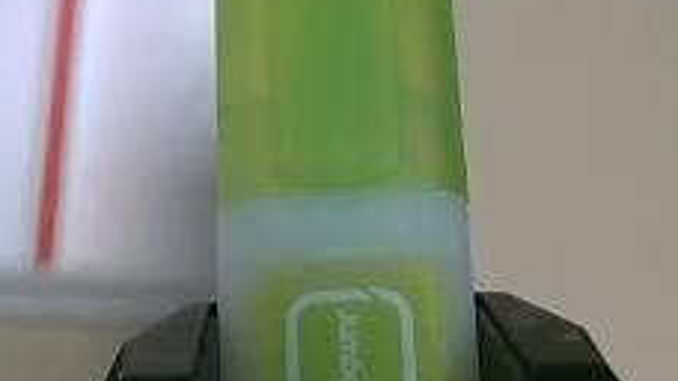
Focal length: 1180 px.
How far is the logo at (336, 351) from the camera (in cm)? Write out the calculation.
True size ≈ 1.1 cm
Opposite edges: (286, 351), (414, 351)
Apparent size = 414 − 286 = 128 px
Depth = focal length × true size / apparent size = 1180 × 1.1 / 128 = 10.1 cm
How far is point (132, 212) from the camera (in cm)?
18.8
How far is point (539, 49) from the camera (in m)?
0.199
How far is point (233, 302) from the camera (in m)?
0.108
